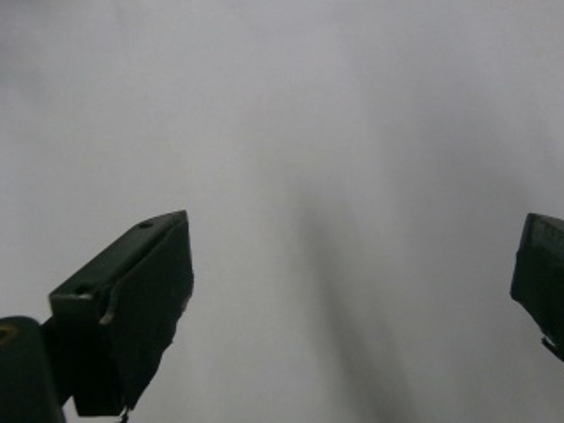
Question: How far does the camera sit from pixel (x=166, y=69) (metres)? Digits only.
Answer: 0.198

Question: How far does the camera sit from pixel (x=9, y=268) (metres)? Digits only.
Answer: 0.188

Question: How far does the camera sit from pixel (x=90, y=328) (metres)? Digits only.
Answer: 0.063

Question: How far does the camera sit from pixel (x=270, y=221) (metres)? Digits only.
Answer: 0.177

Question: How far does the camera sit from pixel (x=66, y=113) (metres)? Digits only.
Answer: 0.200

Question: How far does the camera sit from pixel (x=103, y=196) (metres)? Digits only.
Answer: 0.189

